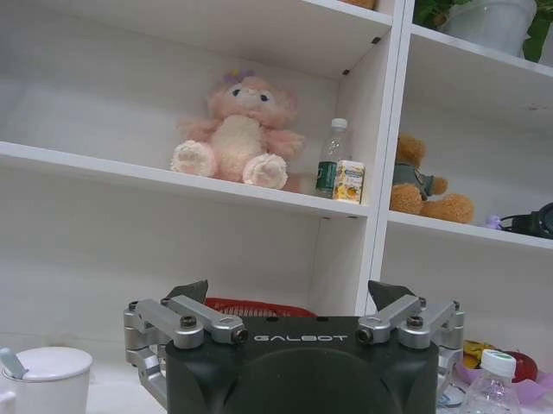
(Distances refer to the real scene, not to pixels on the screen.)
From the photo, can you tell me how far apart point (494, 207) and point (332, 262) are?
1.785ft

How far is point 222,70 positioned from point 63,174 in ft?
1.324

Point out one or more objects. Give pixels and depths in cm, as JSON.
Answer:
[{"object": "pink plush", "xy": [238, 130], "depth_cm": 65.1}]

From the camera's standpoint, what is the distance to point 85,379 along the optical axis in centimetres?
38.1

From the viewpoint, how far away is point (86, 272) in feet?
2.304

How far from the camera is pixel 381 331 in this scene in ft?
0.397

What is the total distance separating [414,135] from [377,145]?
34.8 cm

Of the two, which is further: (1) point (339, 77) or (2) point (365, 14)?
(1) point (339, 77)

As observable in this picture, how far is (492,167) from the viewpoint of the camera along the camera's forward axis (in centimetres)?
91.7

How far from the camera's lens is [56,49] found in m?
0.707

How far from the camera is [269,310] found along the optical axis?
0.761 m

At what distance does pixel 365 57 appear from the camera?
69.2 cm

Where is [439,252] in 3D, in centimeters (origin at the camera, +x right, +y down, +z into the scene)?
(43.5, 11.1, 87.6)

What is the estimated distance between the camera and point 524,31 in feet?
2.257

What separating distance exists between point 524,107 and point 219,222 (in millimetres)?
783

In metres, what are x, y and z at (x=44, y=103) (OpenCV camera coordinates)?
(-0.474, -0.221, 0.699)

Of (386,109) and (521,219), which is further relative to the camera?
(521,219)

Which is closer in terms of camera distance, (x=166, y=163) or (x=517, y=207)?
(x=166, y=163)
